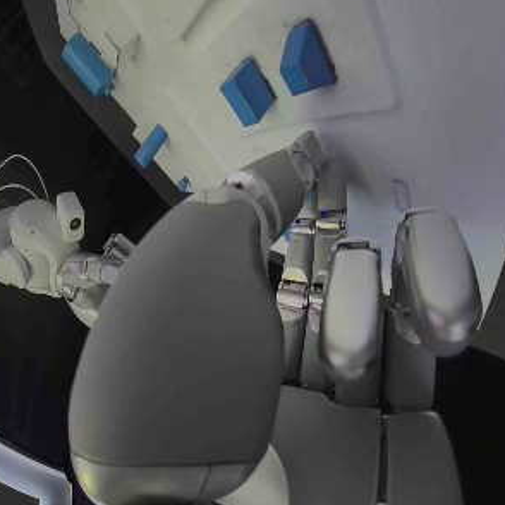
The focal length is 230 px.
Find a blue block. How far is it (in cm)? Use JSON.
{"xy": [304, 62], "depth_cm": 7.2}
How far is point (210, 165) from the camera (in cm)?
23.4
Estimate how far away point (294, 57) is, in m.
0.071
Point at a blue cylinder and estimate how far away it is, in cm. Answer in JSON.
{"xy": [148, 152], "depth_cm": 21.3}
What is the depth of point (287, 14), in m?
0.073
